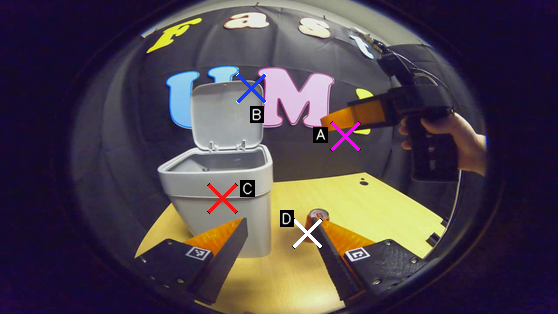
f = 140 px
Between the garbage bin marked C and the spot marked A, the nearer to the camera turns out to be the garbage bin marked C.
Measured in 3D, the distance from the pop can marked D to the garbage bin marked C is 277 millimetres.
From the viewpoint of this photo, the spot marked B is 305 millimetres away.
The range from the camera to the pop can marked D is 339 millimetres.
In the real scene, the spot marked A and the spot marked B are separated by 563 millimetres, point to point.
